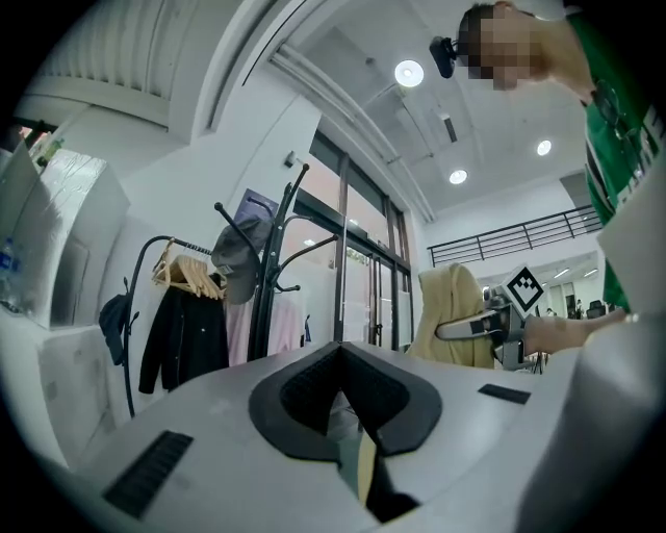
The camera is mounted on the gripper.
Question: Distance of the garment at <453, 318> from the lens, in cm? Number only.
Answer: 21.0

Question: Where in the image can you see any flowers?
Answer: Not in the image.

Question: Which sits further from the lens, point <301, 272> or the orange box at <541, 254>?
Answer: Not in frame.

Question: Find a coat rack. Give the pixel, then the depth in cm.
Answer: <273, 282>, 42.8 centimeters

